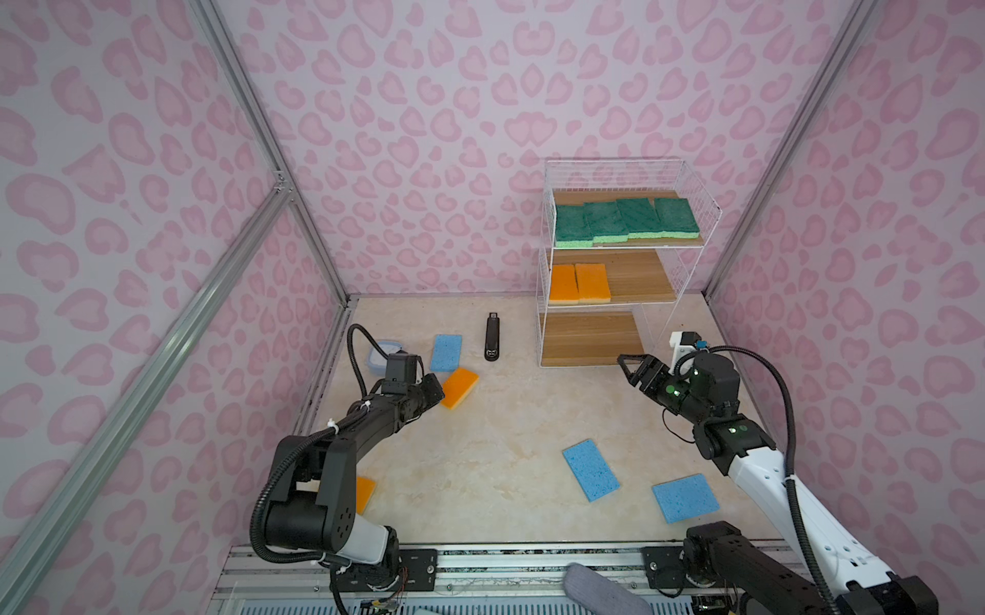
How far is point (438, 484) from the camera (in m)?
0.86
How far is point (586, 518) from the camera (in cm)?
81.5
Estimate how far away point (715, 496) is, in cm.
83.4
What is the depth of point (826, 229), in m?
0.82
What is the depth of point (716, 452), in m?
0.57
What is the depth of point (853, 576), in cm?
40.6
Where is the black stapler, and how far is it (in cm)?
(492, 341), 107.4 cm
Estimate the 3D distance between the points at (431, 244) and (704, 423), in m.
0.84
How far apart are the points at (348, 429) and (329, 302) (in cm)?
78.2
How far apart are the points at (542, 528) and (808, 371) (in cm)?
69.9
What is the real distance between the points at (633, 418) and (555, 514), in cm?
31.0
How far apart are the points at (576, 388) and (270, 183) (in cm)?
90.4
